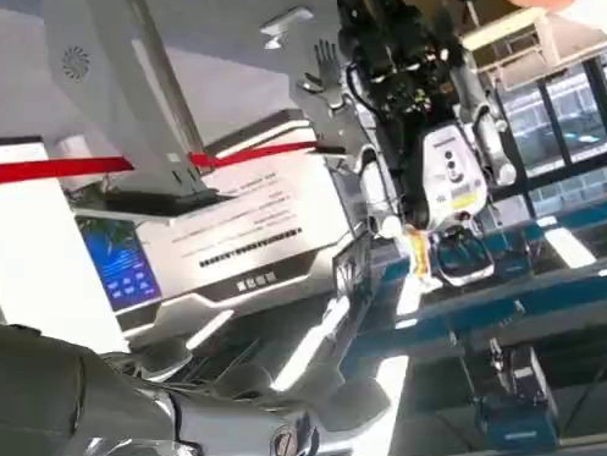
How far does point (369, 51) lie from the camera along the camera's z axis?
2.18 meters

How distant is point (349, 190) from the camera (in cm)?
771.5

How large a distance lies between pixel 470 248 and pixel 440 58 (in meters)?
0.82

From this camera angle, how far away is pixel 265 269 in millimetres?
7903

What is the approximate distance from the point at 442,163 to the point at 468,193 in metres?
0.17

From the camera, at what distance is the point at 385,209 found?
2.18 meters

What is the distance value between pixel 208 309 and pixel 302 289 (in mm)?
1570

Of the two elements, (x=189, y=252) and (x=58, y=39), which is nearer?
(x=58, y=39)

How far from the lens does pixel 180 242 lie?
8.16 m

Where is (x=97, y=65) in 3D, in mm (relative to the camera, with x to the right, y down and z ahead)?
(-586, -462, 1459)

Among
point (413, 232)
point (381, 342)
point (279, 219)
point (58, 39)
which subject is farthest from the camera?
point (279, 219)

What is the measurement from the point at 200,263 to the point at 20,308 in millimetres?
5066

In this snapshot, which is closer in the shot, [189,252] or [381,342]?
[381,342]

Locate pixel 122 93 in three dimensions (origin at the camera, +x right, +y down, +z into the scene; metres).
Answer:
(-0.514, -0.381, 1.465)

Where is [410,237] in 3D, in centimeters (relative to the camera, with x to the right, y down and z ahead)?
(44.9, 4.4, 230.2)

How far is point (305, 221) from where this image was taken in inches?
302.72

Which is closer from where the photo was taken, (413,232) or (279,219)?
(413,232)

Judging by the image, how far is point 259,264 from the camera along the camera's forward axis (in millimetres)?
7915

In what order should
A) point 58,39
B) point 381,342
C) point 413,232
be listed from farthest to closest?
1. point 381,342
2. point 413,232
3. point 58,39

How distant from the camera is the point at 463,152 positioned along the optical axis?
7.203ft

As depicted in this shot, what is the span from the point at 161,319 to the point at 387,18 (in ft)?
23.04

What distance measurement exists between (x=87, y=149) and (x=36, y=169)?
10.649 feet

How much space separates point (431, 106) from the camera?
2266 millimetres
